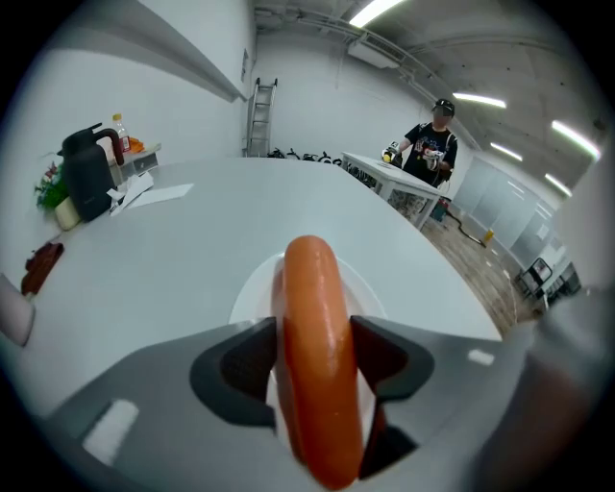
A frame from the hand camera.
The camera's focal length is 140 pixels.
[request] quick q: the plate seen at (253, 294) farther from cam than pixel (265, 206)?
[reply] no
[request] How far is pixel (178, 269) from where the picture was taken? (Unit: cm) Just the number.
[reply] 12.3
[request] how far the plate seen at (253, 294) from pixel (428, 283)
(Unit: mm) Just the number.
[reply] 216
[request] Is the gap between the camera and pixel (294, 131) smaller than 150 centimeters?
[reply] no
